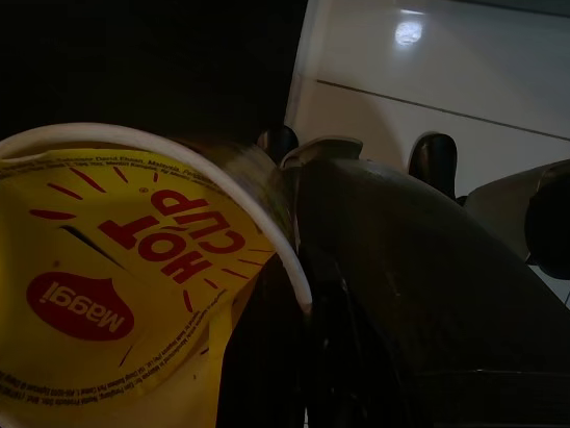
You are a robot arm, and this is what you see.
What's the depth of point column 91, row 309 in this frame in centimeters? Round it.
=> 12 centimeters
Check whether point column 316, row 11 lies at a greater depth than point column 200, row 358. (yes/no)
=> yes
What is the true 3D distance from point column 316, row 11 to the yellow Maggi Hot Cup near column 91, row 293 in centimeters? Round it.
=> 55 centimeters
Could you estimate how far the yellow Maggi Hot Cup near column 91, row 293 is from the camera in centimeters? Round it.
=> 12 centimeters
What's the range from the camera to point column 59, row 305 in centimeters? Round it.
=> 12 centimeters
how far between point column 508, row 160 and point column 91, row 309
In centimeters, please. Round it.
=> 68 centimeters
